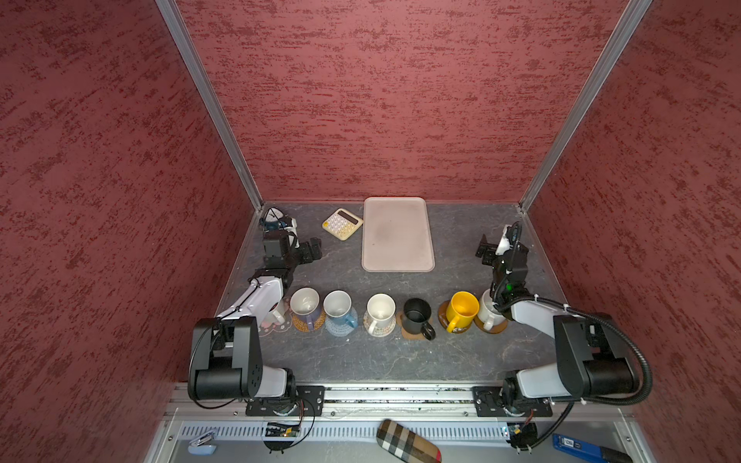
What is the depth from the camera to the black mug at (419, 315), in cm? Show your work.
Edges: (419, 298), (419, 332)
Real size ≈ 10.6 cm
Size in pixels = 332 − 298 = 34 px
Focal length ≈ 280 px
Distance = focal length × real size / size in pixels = 280 × 10.6 / 34 = 87.3 cm
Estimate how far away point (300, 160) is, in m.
1.102
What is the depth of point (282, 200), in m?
1.268
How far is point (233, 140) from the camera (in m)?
1.029
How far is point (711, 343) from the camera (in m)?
0.568
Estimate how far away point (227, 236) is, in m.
1.056
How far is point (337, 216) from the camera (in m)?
1.165
